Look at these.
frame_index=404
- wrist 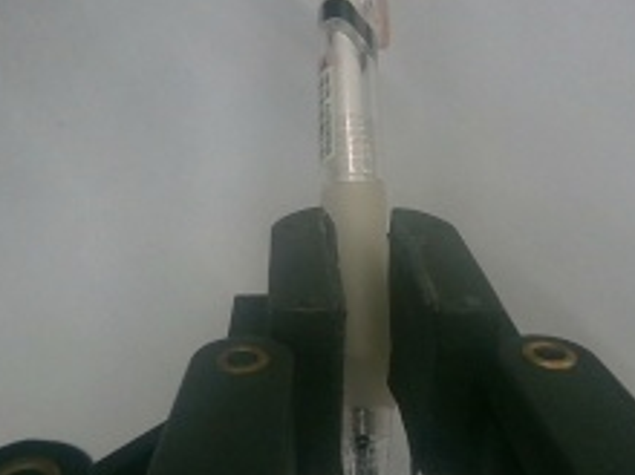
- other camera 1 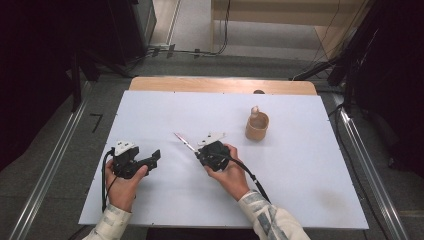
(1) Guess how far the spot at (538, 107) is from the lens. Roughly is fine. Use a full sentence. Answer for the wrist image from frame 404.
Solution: The spot at (538, 107) has a depth from the camera of 7 in.
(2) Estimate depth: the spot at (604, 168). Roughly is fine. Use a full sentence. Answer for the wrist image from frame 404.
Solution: In camera coordinates, the spot at (604, 168) has a depth of 6 in.
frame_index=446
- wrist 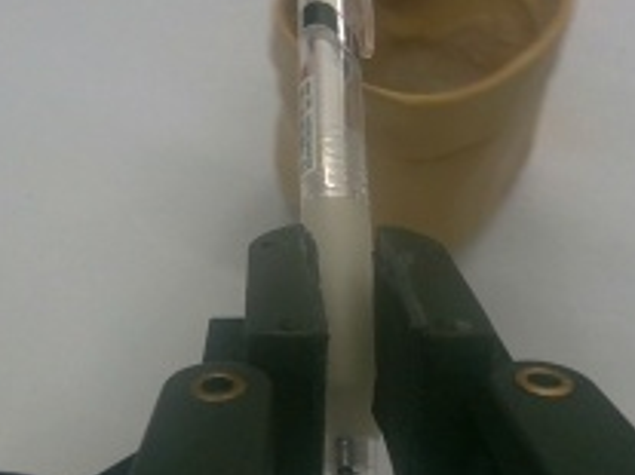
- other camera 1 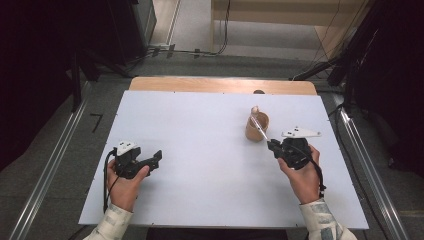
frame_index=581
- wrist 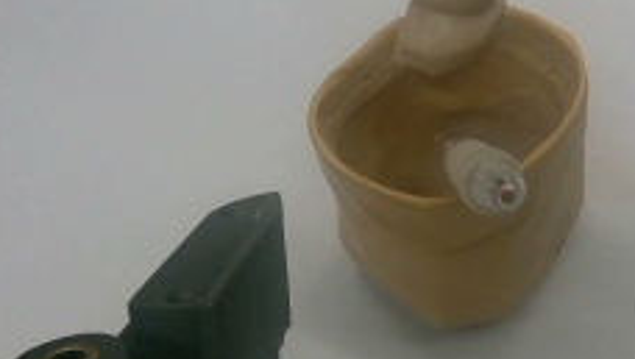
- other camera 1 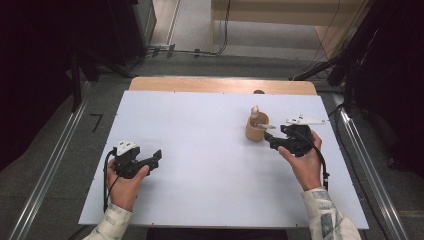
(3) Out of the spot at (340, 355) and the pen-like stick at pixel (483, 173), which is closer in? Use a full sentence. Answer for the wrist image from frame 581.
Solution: Between the spot at (340, 355) and the pen-like stick at pixel (483, 173), the one more in the foreground is the pen-like stick at pixel (483, 173).
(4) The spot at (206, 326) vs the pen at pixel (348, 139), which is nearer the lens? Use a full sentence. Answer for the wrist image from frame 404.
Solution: Of the two, the spot at (206, 326) and the pen at pixel (348, 139), the one nearest the camera is the pen at pixel (348, 139).
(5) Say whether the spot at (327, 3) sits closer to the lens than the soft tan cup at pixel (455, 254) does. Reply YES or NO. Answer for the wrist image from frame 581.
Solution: NO
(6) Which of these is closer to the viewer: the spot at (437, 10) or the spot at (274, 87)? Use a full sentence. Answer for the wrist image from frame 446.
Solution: Looking at the spot at (437, 10) and the spot at (274, 87), the camera sits closer to the spot at (437, 10).
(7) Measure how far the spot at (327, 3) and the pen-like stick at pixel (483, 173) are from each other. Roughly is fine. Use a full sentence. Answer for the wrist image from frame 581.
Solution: The distance separating the spot at (327, 3) and the pen-like stick at pixel (483, 173) is roughly 8 in.
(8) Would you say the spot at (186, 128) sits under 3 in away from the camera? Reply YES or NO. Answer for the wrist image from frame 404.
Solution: NO
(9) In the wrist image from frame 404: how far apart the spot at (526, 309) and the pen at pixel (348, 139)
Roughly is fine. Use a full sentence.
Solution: The vector from the spot at (526, 309) to the pen at pixel (348, 139) has a length of 3 in.
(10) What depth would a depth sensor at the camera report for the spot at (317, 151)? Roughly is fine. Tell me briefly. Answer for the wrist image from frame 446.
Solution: The spot at (317, 151) is at a depth of 4 in.
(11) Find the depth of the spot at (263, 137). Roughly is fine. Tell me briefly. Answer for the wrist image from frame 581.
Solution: The depth of the spot at (263, 137) is 11 in.
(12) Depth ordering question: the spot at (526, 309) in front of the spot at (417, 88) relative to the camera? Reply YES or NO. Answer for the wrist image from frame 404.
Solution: YES
